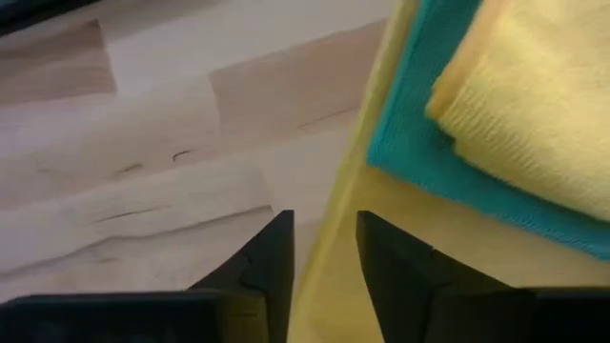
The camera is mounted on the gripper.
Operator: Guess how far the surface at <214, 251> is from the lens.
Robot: 17.2 cm.
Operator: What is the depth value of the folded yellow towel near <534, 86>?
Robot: 10.2 cm.
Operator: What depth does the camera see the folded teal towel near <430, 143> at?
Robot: 12.9 cm.
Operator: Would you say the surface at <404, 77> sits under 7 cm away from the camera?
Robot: No.
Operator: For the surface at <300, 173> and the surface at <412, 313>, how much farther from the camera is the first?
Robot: 9.1 cm.
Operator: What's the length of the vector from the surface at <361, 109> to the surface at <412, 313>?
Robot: 10.3 cm.
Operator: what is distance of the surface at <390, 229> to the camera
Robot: 9.0 cm.
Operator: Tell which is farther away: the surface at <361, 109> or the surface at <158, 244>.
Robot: The surface at <158, 244>.
